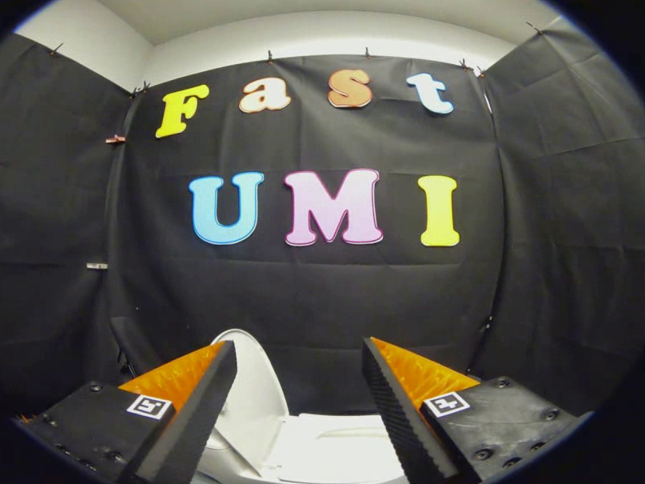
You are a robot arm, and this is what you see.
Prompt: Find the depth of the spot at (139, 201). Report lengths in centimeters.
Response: 98.6cm

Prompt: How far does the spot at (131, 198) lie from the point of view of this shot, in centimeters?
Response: 99.2cm

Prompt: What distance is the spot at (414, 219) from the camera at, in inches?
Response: 36.3in

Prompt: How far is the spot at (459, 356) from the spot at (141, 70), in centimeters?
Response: 271.5cm

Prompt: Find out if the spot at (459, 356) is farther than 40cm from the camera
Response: Yes

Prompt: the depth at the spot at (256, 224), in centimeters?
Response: 94.5cm

